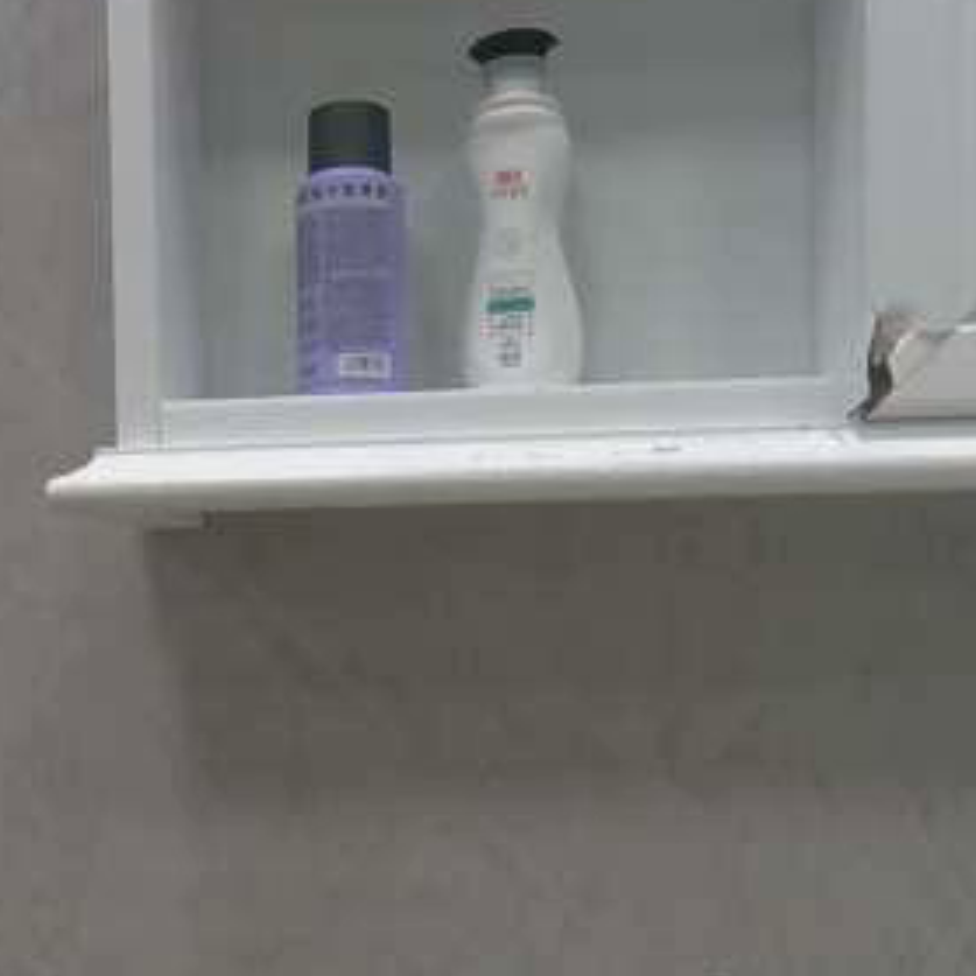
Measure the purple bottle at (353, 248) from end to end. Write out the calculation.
Actual span ≈ 12.0 cm
Edge pixels: (353, 103), (353, 390)
Span in the image = 390 − 103 = 287 px
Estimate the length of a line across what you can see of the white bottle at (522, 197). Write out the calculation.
Actual span ≈ 13.9 cm
Edge pixels: (522, 29), (522, 383)
Span in the image = 383 − 29 = 354 px
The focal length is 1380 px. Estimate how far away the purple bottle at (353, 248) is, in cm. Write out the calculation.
Depth = focal length × actual span ÷ span in the image = 1380 × 12.0 ÷ 287 = 57.7 cm
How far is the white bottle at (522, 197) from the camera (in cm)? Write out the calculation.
Depth = focal length × actual span ÷ span in the image = 1380 × 13.9 ÷ 354 = 54.2 cm
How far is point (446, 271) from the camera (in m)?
0.628
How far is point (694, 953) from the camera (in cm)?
61.1
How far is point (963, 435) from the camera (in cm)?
49.9
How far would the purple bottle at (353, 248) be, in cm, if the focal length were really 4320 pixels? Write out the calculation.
Depth = focal length × actual span ÷ span in the image = 4320 × 12.0 ÷ 287 = 180.6 cm
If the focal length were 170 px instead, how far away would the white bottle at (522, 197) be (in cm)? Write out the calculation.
Depth = focal length × actual span ÷ span in the image = 170 × 13.9 ÷ 354 = 6.7 cm
